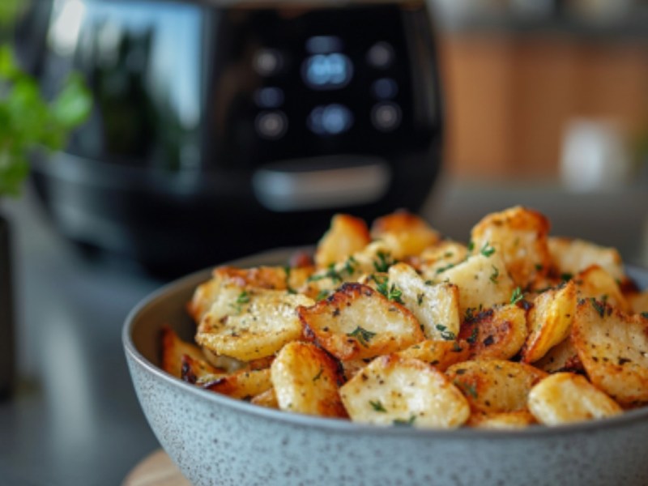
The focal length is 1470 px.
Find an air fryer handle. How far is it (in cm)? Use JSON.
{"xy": [321, 183], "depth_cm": 94.8}
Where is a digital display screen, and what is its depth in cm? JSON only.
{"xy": [327, 71], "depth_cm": 94.4}
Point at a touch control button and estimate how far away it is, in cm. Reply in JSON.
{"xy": [330, 120], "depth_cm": 94.5}
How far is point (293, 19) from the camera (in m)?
0.93
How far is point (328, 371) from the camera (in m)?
0.64
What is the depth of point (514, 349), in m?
0.66
